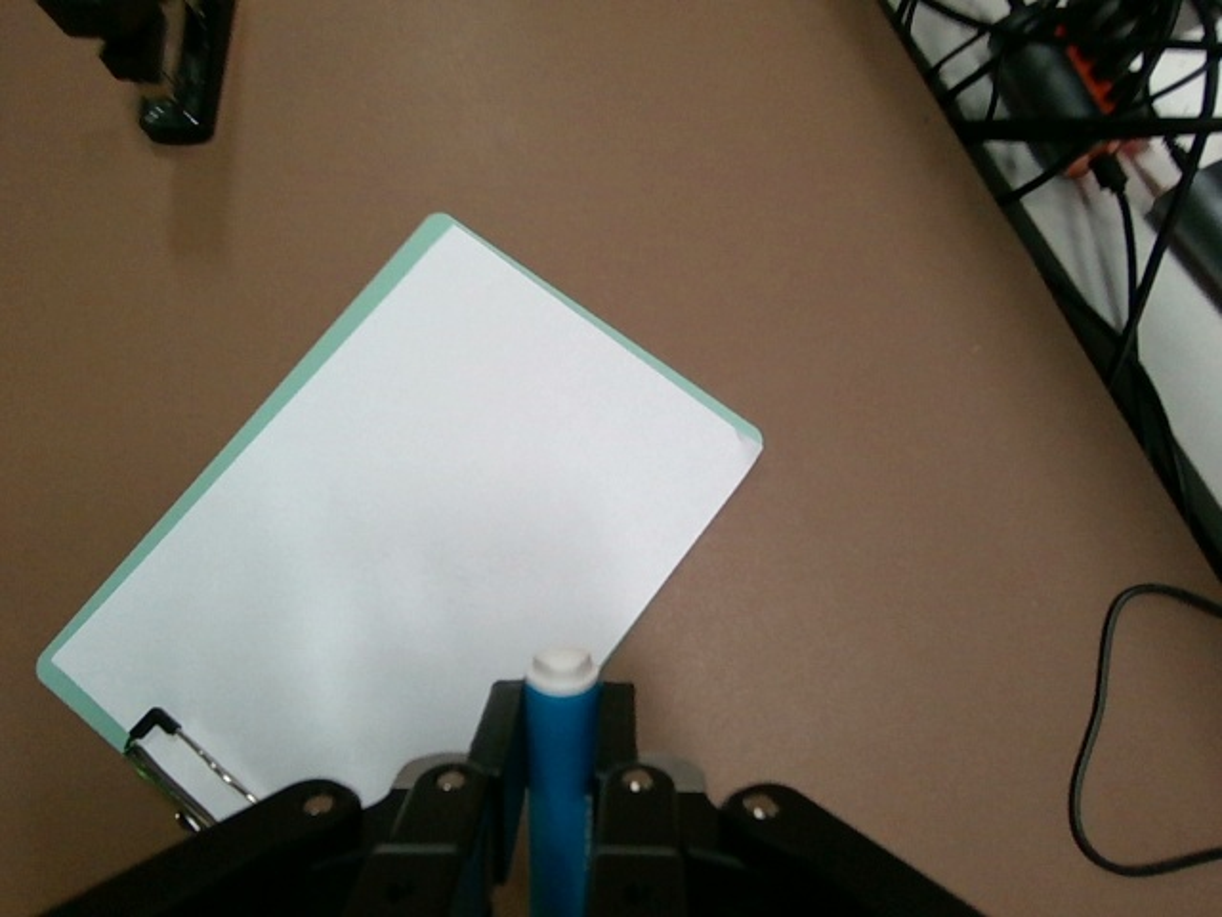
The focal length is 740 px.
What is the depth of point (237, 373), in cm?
39.0
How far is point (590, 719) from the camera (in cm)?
14.5
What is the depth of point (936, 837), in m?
0.33
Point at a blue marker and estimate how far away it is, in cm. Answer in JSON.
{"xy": [562, 679], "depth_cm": 14.5}
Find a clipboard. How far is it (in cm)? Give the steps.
Pixel: (478, 478)
Edge pixels: (185, 811), (612, 329)
Size in pixels = sqrt((612 - 185)**2 + (811 - 329)**2) = 644 px
True size ~ 30.5 cm
Distance = focal length * true size / size in pixels = 740 * 30.5 / 644 = 35.0 cm
